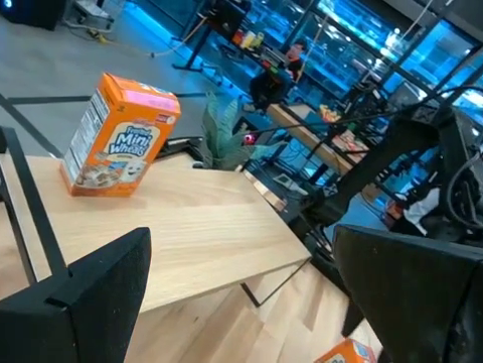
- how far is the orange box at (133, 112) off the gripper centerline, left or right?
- 8.0 cm left
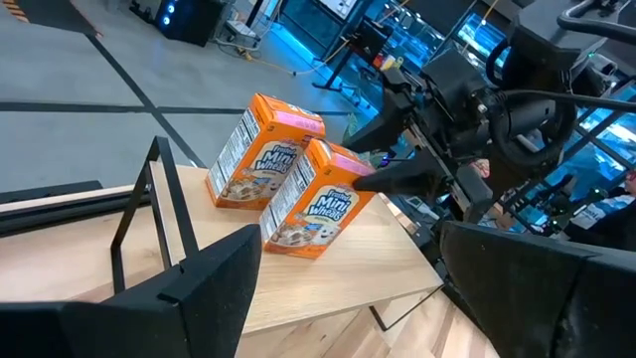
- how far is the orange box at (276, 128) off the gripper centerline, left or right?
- 5.1 cm left
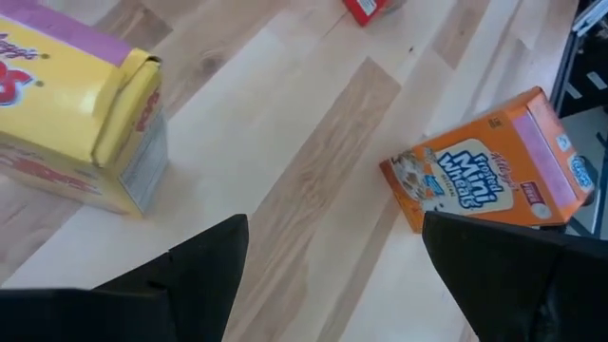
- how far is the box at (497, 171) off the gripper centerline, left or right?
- 10.8 cm right
